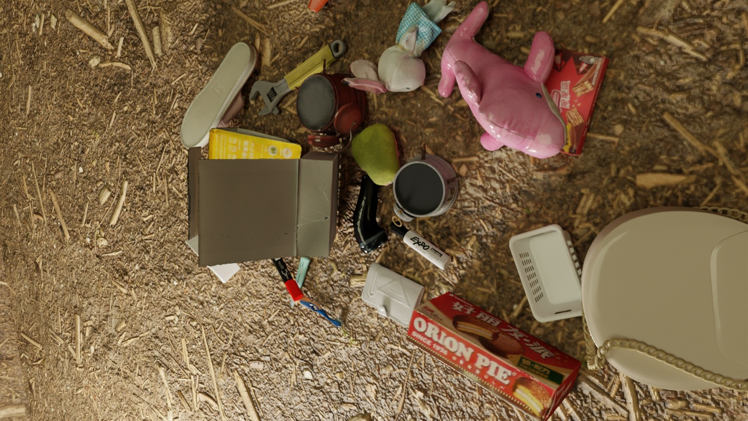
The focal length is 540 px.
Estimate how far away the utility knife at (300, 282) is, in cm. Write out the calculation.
Edges: (306, 256), (291, 306)
Physical span across the line of sight ≈ 10.9 cm
Span in the image = √((306 − 291)² + (306 − 256)²) = 52 px
Depth = focal length × physical span / span in the image = 540 × 10.9 / 52 = 113.2 cm
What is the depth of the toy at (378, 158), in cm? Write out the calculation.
Edges: (378, 123), (378, 185)
Physical span across the line of sight ≈ 10.7 cm
Span in the image = 185 − 123 = 62 px
Depth = focal length × physical span / span in the image = 540 × 10.7 / 62 = 93.2 cm
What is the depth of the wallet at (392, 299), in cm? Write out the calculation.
Edges: (366, 277), (419, 304)
Physical span across the line of sight ≈ 10.7 cm
Span in the image = √((419 − 366)² + (304 − 277)²) = 59 px
Depth = focal length × physical span / span in the image = 540 × 10.7 / 59 = 97.9 cm
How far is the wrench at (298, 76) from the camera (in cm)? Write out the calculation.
Edges: (249, 100), (346, 49)
Physical span across the line of sight ≈ 21.3 cm
Span in the image = √((346 − 249)² + (100 − 49)²) = 110 px
Depth = focal length × physical span / span in the image = 540 × 21.3 / 110 = 104.6 cm
